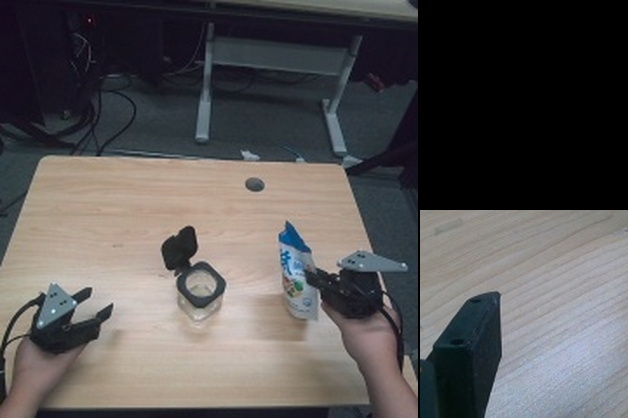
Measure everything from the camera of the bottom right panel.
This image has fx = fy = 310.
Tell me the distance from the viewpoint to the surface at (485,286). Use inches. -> It's roughly 10.5 inches from the lens.
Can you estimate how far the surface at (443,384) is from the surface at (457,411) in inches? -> approx 0.3 inches
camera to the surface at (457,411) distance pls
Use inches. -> That's 3.1 inches.
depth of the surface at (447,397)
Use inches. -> That's 3.1 inches.
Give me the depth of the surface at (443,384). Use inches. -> 3.0 inches from the camera.
